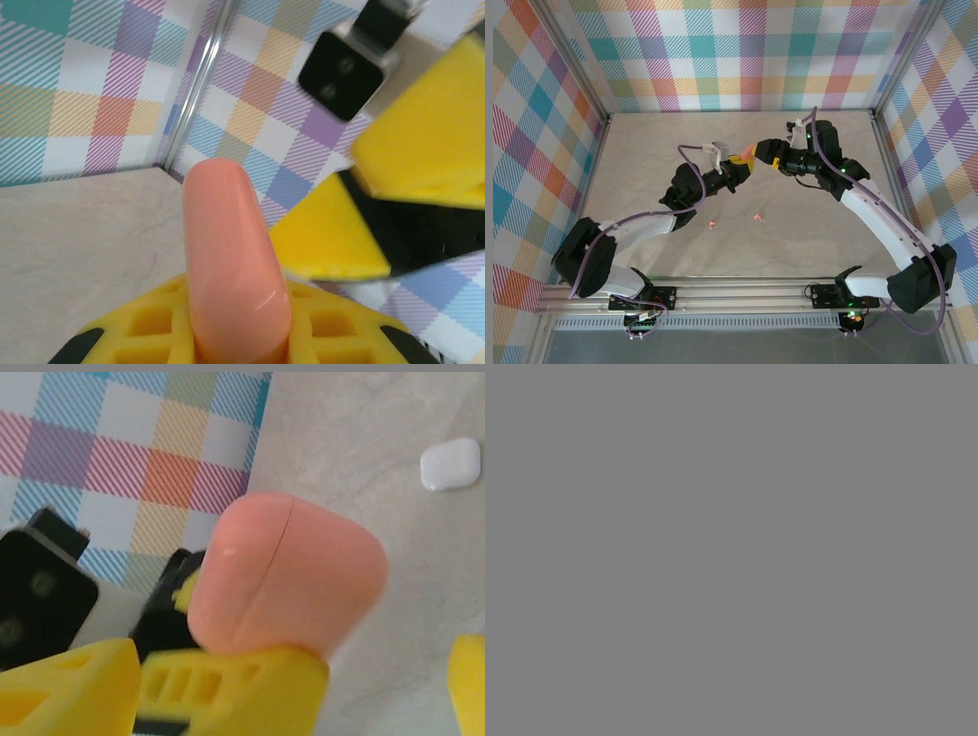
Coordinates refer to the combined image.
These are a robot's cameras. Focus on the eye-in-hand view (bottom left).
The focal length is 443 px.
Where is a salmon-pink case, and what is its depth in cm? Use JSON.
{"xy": [286, 578], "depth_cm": 10.1}
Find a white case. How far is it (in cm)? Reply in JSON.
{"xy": [450, 463], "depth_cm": 40.3}
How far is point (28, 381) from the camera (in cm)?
62.6
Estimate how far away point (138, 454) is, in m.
0.72
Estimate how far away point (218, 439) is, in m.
0.79
